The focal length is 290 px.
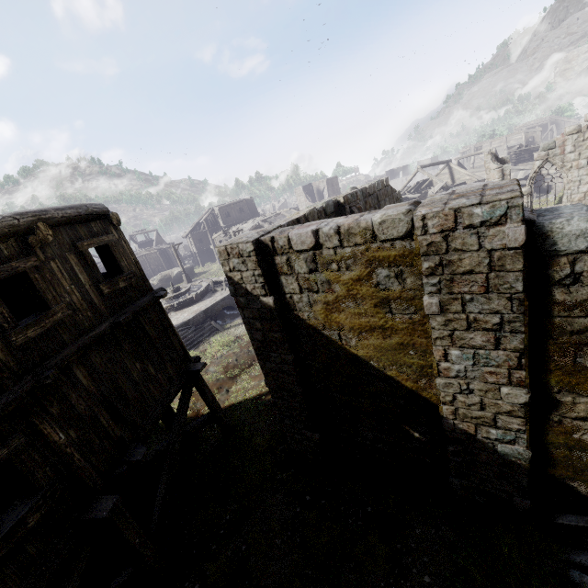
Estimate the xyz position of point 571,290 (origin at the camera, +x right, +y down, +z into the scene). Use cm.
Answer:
(385, -4, 407)

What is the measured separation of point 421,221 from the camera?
438cm

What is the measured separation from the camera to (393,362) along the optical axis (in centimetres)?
612

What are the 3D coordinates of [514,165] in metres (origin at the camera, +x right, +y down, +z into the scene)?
(31.32, -18.24, 41.84)

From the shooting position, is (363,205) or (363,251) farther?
(363,205)

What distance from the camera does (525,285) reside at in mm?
4074

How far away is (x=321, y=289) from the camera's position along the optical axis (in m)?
6.36

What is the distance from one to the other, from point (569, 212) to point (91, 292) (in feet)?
31.1

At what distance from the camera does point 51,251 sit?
6.66m

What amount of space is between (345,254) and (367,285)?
0.74m

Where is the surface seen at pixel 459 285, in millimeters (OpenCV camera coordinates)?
(2529, -133, 4484)

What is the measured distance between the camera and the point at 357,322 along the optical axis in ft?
20.2

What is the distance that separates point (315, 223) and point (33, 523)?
746 centimetres

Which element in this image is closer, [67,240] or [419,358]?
[419,358]

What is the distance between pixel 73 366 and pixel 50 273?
6.96 feet

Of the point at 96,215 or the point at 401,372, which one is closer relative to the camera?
the point at 401,372

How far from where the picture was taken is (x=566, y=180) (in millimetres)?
17703

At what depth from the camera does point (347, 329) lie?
639 centimetres

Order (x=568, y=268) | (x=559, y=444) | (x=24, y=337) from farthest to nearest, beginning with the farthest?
1. (x=24, y=337)
2. (x=559, y=444)
3. (x=568, y=268)

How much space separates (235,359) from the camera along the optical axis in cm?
1825

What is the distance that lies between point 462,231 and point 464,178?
125 feet

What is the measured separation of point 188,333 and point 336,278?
60.2 feet

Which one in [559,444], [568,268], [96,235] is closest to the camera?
[568,268]
